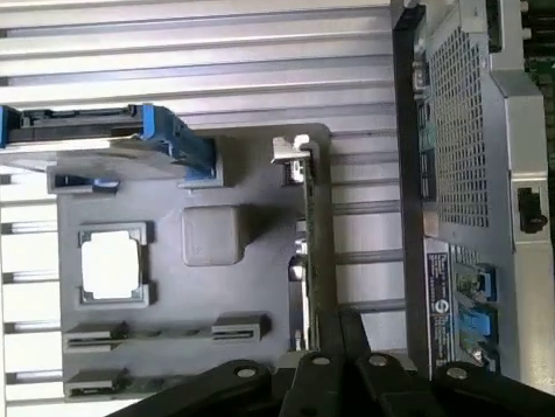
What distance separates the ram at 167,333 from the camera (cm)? 36.2cm
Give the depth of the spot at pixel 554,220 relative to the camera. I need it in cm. 33.6cm
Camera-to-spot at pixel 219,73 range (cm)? 37.4cm
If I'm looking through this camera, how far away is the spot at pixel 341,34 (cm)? 36.7cm
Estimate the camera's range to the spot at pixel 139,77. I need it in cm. 37.8cm
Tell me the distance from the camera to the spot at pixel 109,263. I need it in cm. 35.6cm
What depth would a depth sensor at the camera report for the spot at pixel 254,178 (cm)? 36.3cm
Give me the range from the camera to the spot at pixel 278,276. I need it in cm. 36.2cm
